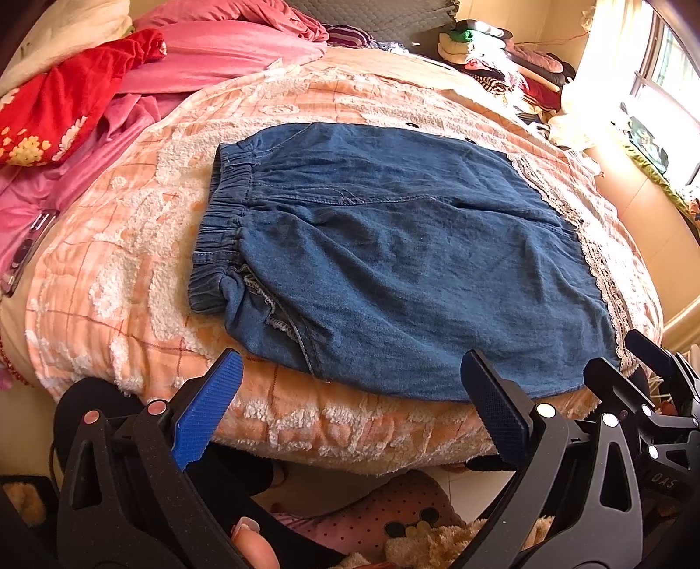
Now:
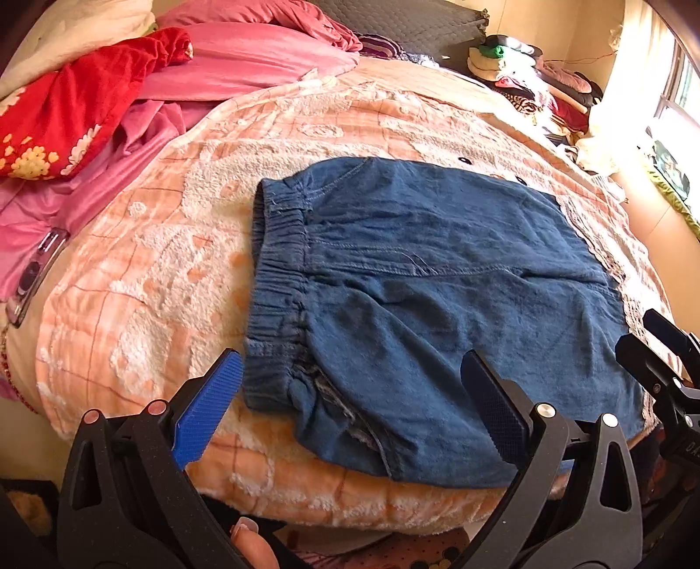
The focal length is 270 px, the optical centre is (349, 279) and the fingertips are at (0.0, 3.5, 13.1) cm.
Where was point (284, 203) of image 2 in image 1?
[236, 160]
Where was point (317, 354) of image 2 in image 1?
[246, 254]
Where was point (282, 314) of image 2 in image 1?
[223, 231]
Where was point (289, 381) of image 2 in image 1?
[222, 277]
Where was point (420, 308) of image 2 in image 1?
[343, 226]
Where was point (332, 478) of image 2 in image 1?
[263, 379]
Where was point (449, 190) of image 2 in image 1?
[388, 145]
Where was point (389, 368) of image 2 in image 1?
[306, 264]
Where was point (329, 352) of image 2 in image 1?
[256, 253]
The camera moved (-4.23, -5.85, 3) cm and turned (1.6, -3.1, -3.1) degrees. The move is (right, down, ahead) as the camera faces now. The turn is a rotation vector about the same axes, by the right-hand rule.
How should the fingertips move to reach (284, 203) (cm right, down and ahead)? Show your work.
Same point in image 1: (236, 160)
Lens distortion: too large to triangulate
Depth by eye ≈ 23.6 cm
Right of the camera ≈ -5.9 cm
Down from the camera ≈ -7.0 cm
From the fingertips = (right, down, depth) - fingertips = (-5.9, -7.0, 23.6) - (0.0, 3.5, 13.1) = (-5.9, -10.5, 10.5) cm
If I closed now, would that point be between the fingertips? no
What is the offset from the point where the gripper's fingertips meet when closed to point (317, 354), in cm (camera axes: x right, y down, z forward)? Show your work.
Same point in image 1: (246, 254)
Lens distortion: small
Corrected for the turn = (246, 254) rotated by (-1.6, 3.1, 3.1) degrees = (264, 257)
Disparity in y = 257 - 354 = -97 px
Pixels from centre = 257 - 279 = -22 px
Depth = (focal length × move down - pixels from centre × move ahead) / disparity = (270 × (-5.85) - (-22) × 3) / (-97) = (-1579.5 - (-66)) / (-97) = -1513.5 / (-97) = 15.6 cm
Right of the camera ≈ -1.9 cm
Down from the camera ≈ 4.5 cm
From the fingertips = (right, down, depth) - fingertips = (-1.9, 4.5, 15.6) - (0.0, 3.5, 13.1) = (-1.9, 1.0, 2.5) cm
If I closed now, would that point be between the fingertips? no
